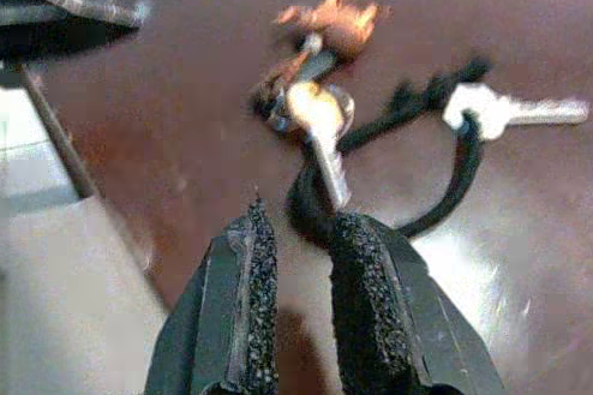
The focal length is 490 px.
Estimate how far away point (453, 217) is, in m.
0.149
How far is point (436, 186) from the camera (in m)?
0.157
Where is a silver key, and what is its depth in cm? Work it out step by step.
Location: (495, 109)
Edge pixels: (447, 106), (561, 124)
Size in the image = sqrt((561 - 447)**2 + (124 - 106)**2) = 115 px
True size ~ 4.5 cm
Distance = focal length * true size / size in the image = 490 * 4.5 / 115 = 19.2 cm
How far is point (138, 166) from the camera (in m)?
0.159
